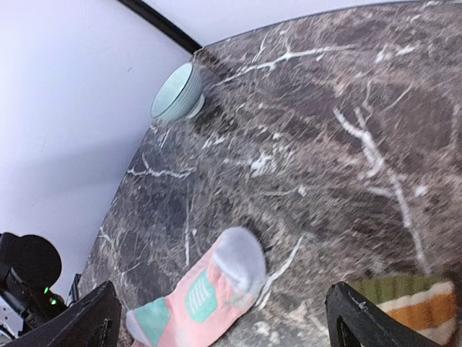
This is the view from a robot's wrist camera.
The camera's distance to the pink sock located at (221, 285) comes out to 197 mm.
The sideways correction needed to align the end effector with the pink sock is 2 mm to the left.
